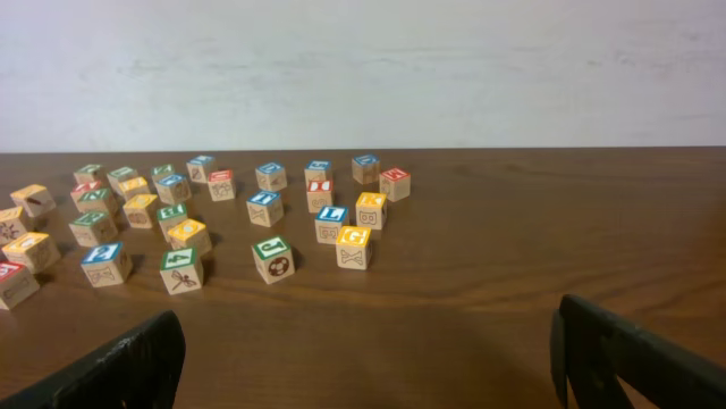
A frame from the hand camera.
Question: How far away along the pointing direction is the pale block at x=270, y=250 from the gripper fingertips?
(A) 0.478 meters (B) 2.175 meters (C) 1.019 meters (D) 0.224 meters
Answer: (D) 0.224 meters

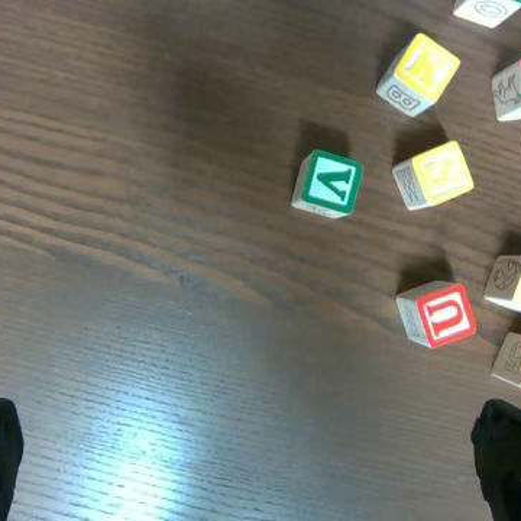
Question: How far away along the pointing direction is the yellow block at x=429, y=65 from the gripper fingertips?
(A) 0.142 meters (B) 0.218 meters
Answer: (B) 0.218 meters

